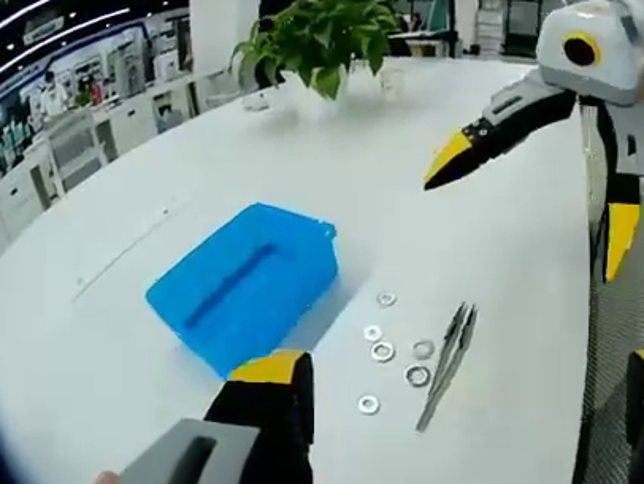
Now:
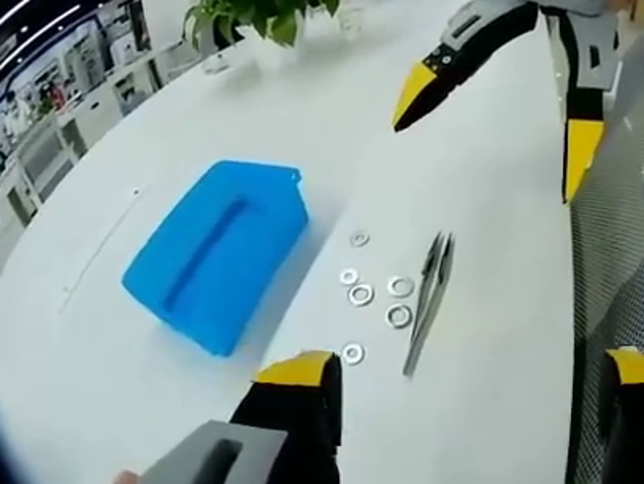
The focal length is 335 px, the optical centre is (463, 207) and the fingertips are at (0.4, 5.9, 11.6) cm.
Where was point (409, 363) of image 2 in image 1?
[423, 420]
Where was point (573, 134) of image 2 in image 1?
[614, 216]
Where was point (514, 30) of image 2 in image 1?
[553, 116]
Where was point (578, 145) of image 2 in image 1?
[618, 226]
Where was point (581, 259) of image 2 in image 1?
[595, 339]
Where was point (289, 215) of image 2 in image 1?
[319, 266]
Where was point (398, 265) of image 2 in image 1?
[422, 328]
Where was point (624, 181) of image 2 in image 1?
[643, 262]
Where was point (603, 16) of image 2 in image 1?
[638, 106]
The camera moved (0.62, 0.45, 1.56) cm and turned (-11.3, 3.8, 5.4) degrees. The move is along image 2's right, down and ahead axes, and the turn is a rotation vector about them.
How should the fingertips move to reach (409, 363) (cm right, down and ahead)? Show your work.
Match in image 1: (423, 420)
Lens distortion: too large to triangulate
Depth by eye: about 19.5 cm
Right of the camera: about -3.5 cm
Down from the camera: about 9.9 cm
From the fingertips = (right, down, depth) - fingertips = (-3.5, 9.9, 19.5) - (0.4, 5.9, 11.6) = (-3.9, 4.0, 7.9) cm
Would closing now pinch that exact spot? no
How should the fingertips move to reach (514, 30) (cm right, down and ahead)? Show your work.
Match in image 1: (553, 116)
Lens distortion: too large to triangulate
Depth by eye: about 21.0 cm
Right of the camera: about 3.6 cm
Down from the camera: about -12.4 cm
From the fingertips = (right, down, depth) - fingertips = (3.6, -12.4, 21.0) - (0.4, 5.9, 11.6) = (3.2, -18.3, 9.4) cm
Would closing now pinch that exact spot? no
